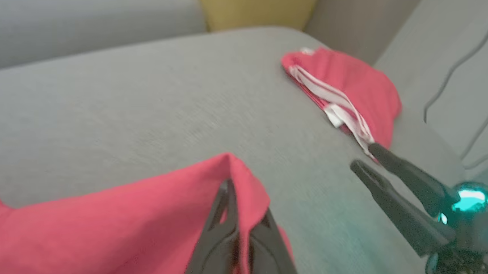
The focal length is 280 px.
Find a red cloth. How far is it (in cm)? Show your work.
Position in the image: (346, 83)
Edges: (301, 50), (392, 129)
Size in the image = √((392 − 301)² + (129 − 50)²) = 121 px
Physical size ≈ 19.0 cm
Distance from the camera = focal length × physical size / size in the image = 280 × 19.0 / 121 = 44.0 cm
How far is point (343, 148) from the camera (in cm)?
38.3
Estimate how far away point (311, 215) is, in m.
0.299
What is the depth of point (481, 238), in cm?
18.1
